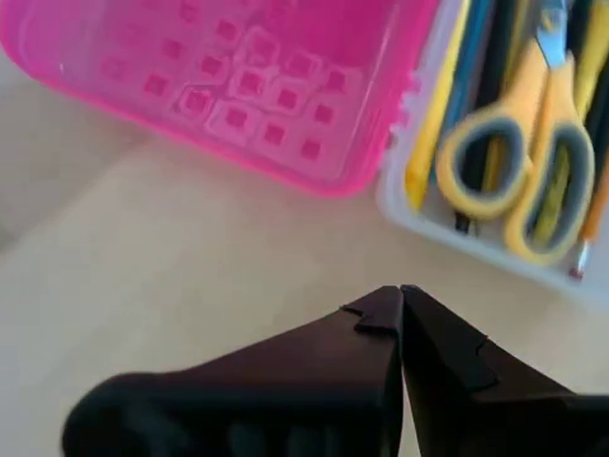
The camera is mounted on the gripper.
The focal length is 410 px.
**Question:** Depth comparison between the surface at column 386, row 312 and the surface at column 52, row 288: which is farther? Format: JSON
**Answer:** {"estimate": "surface at column 52, row 288"}

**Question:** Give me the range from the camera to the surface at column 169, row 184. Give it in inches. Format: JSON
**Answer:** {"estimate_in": 7.3}

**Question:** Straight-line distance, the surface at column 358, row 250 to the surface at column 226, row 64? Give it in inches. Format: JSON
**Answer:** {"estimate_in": 4.1}

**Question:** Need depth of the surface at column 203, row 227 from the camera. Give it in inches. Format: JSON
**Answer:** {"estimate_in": 7.3}

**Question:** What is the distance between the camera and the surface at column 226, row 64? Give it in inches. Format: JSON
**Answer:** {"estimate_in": 7.4}

